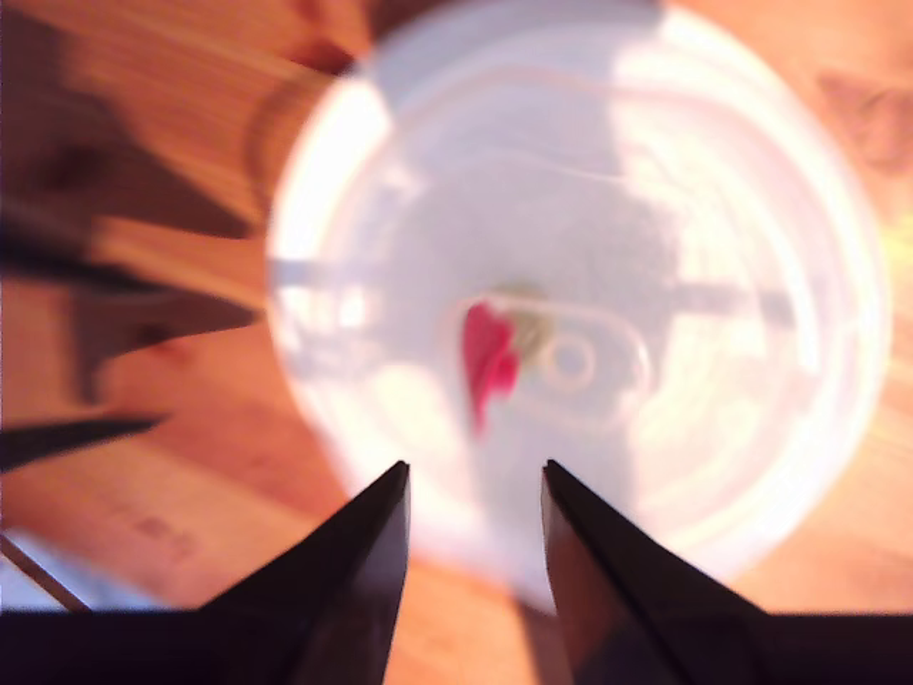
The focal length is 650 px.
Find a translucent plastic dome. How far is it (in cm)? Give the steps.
Position in the image: (572, 286)
Endpoints: (277, 346), (876, 244)
Apparent size = sqrt((876 - 277)**2 + (346 - 244)**2) = 608 px
Real size ~ 20.9 cm
Distance from the camera = focal length * real size / apparent size = 650 * 20.9 / 608 = 22.3 cm
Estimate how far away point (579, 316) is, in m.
0.227
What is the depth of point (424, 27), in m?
0.204
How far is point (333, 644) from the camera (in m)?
0.081
